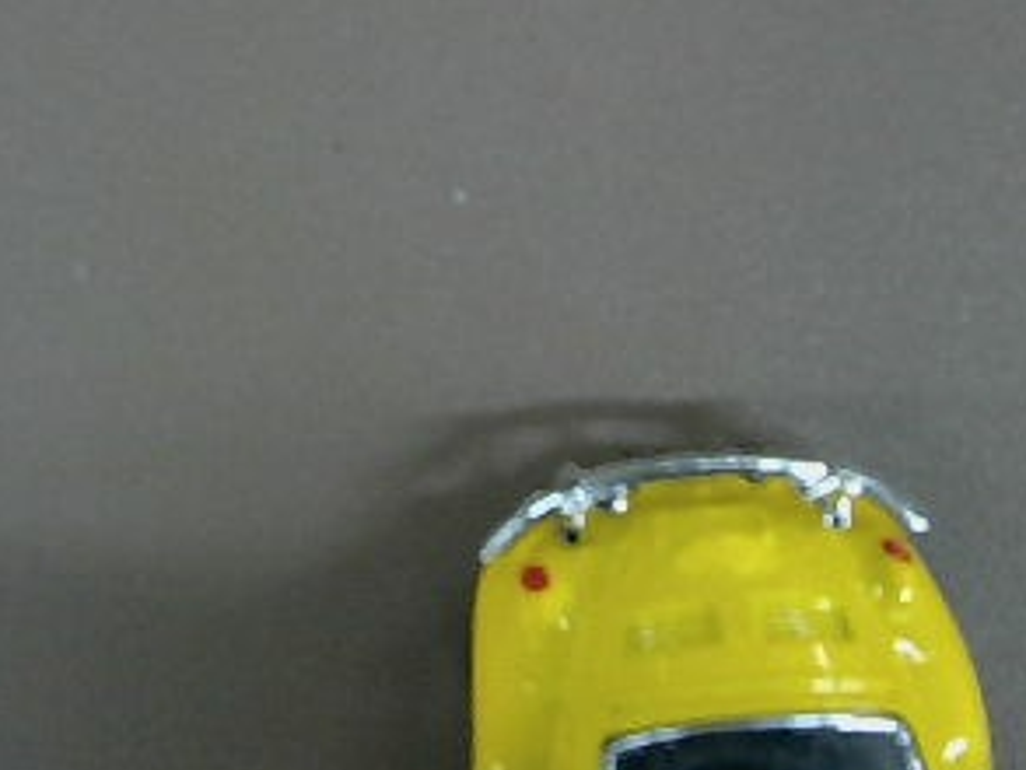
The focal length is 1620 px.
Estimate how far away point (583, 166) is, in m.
0.16
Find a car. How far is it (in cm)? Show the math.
Location: (730, 729)
Edges: (474, 722), (985, 722)
Size in pixels = 985 − 474 = 511 px
Real size ≈ 4.4 cm
Distance from the camera = focal length × real size / size in pixels = 1620 × 4.4 / 511 = 13.9 cm
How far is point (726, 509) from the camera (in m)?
0.15
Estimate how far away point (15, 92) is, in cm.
16.1
